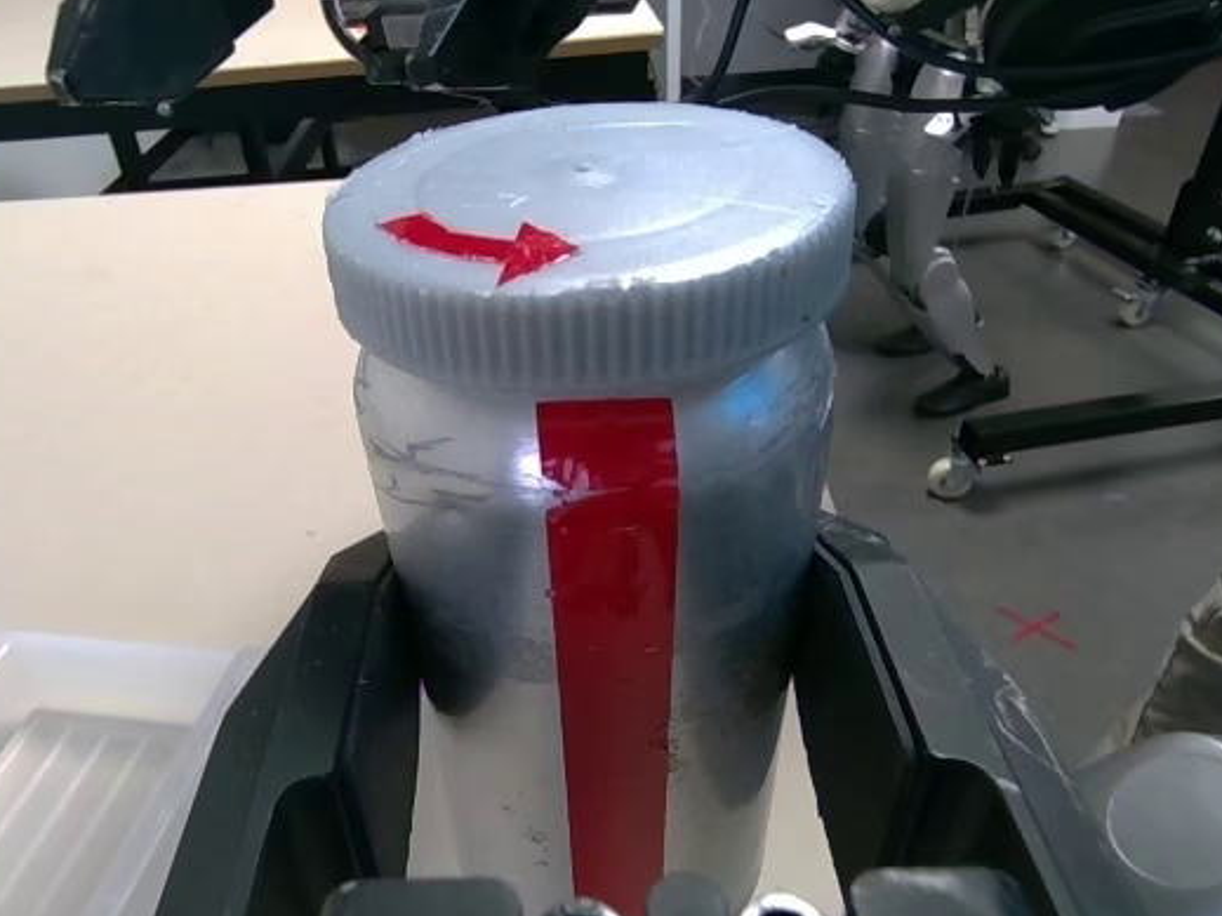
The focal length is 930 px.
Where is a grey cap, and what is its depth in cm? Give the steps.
Position in the image: (575, 248)
Opposite edges: (326, 248), (851, 248)
Apparent size = 851 − 326 = 525 px
True size ≈ 4.6 cm
Depth = focal length × true size / apparent size = 930 × 4.6 / 525 = 8.1 cm
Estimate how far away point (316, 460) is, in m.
0.401
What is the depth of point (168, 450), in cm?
40.7
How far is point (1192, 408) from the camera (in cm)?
138.1
